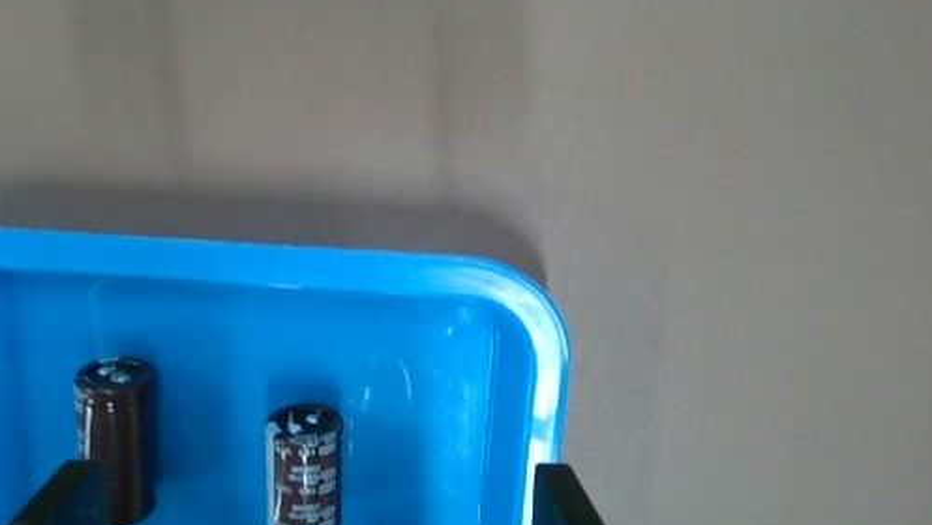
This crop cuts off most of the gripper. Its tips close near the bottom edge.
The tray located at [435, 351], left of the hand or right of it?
Right

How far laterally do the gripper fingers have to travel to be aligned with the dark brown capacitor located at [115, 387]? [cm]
8cm to the left

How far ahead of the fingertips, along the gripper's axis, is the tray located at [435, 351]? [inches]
About 5in

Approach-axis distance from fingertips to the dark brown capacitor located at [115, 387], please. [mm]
About 109mm

